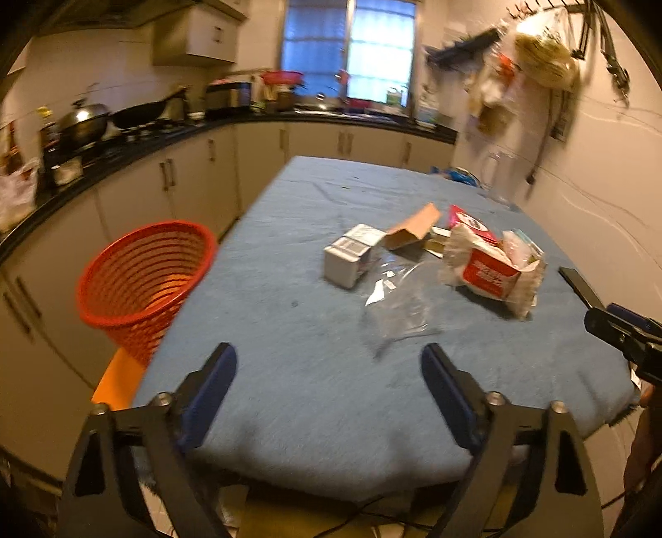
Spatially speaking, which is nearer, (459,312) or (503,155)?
(459,312)

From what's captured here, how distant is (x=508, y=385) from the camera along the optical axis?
16.9 cm

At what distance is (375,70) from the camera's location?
1580 millimetres

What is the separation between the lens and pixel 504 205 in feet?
1.882

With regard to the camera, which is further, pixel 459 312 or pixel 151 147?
pixel 151 147

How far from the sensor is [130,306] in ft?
1.030

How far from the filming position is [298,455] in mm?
127

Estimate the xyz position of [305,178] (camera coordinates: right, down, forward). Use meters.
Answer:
(-0.050, -0.209, 0.515)

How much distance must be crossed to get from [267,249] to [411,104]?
1.989 meters

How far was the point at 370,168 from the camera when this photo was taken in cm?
63.1

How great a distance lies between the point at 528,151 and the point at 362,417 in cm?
106.7

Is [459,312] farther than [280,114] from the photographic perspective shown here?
No

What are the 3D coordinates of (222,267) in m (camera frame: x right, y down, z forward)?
(-0.117, -0.009, 0.261)

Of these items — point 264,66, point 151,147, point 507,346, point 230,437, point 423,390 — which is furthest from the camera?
point 264,66

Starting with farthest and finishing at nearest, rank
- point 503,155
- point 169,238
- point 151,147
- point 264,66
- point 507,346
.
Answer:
point 264,66
point 151,147
point 503,155
point 169,238
point 507,346

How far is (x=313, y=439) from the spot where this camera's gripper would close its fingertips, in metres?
0.071

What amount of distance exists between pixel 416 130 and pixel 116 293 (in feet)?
5.439

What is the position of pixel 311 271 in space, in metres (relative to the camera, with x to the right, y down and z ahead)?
(-0.019, -0.004, 0.271)

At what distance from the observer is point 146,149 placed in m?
0.676

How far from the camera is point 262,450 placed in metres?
0.127

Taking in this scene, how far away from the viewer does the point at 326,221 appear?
364mm

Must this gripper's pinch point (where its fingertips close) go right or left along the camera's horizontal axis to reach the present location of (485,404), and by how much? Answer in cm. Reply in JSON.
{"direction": "right", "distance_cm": 5.2}

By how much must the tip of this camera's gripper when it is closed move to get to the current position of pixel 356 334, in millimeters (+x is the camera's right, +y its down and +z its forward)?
(23, 15, 80)

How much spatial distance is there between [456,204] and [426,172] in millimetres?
1157

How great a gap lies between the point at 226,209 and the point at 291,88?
1032 mm

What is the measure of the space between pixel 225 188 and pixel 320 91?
1.156 meters

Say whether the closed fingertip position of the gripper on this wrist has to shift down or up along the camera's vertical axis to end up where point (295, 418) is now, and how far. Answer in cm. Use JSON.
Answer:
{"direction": "down", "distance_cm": 6.0}
